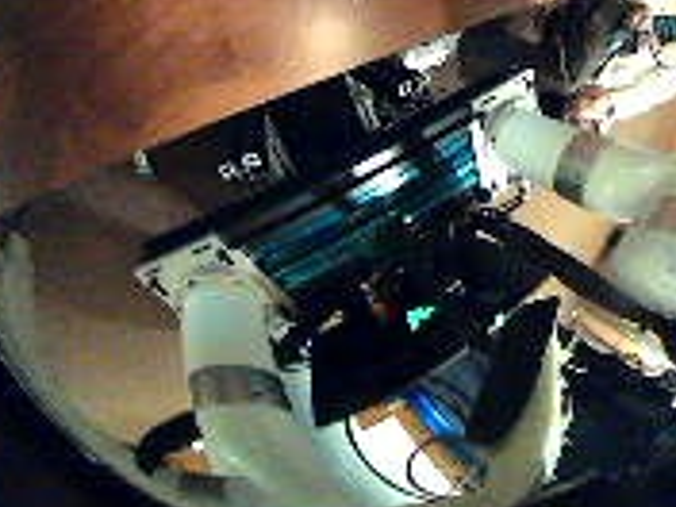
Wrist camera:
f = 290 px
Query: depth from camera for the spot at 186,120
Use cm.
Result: about 20.6 cm
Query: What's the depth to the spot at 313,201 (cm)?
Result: about 35.4 cm
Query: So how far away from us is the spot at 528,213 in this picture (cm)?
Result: about 187.9 cm
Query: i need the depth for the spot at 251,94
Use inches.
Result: about 7.9 in
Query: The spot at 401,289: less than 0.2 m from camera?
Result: no
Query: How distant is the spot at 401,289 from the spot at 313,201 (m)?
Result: about 0.208 m
